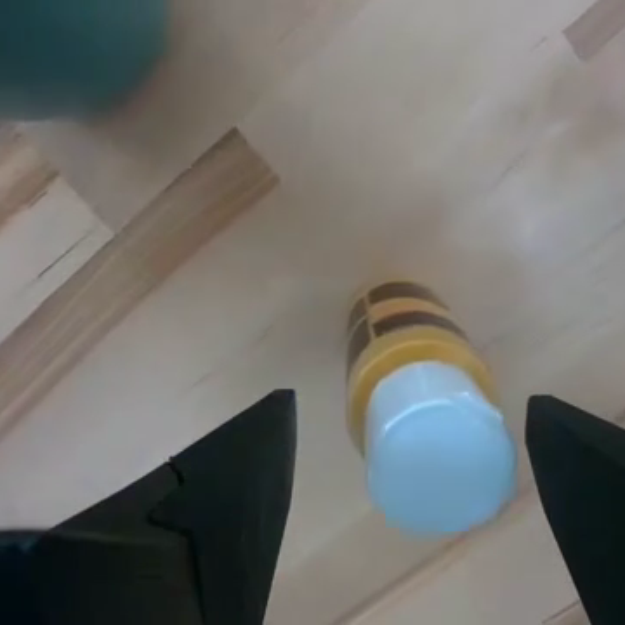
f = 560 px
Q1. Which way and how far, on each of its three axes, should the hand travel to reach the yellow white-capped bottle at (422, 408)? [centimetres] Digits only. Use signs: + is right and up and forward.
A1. 0.0, 0.8, -1.2

